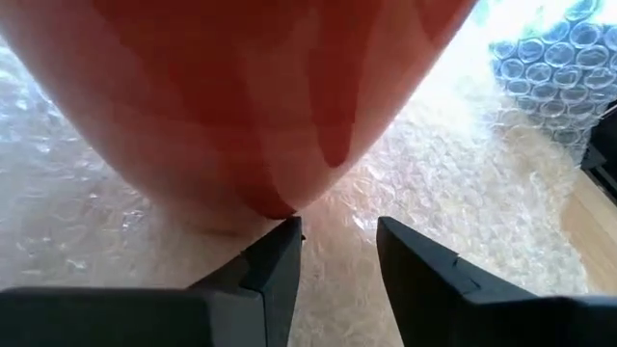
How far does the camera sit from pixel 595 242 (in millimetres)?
155

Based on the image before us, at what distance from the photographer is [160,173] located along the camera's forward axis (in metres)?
0.075

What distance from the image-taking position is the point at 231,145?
2.46 inches

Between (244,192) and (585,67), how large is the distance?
197 mm

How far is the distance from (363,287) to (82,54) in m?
0.107

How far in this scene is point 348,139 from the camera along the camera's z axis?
0.236 feet

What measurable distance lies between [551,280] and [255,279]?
142 mm

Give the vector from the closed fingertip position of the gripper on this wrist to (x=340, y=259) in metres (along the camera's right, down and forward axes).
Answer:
(0.001, 0.013, 0.011)

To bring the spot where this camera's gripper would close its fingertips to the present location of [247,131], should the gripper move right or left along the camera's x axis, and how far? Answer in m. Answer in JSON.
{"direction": "left", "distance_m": 0.022}

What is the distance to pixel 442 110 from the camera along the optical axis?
18.1 cm

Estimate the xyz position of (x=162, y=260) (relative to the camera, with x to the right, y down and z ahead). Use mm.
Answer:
(-51, 29, 106)

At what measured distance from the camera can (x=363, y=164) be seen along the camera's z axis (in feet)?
0.486

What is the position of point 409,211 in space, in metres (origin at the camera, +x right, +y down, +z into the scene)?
(0.044, 0.016, 0.139)

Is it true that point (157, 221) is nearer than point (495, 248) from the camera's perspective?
Yes

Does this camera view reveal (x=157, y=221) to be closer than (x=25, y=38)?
No

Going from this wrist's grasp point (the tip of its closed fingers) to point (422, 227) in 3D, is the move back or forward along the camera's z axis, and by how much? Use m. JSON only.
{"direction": "forward", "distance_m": 0.027}

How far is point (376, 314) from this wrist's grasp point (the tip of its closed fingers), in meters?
0.034

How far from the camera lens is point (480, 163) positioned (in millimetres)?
166

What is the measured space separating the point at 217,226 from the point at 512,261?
5.02 inches

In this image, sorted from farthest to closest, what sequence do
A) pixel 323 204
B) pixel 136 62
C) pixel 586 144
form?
pixel 586 144 → pixel 323 204 → pixel 136 62

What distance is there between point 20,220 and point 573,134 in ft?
0.866

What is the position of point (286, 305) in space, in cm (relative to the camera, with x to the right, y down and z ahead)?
(-0.6, 3.3, 7.9)

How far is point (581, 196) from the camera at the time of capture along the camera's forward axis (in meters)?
0.170

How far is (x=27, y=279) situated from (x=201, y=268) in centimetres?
5.1

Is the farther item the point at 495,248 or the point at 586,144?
the point at 586,144

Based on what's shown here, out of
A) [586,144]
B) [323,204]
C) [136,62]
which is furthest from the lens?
[586,144]

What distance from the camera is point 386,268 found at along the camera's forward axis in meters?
0.094
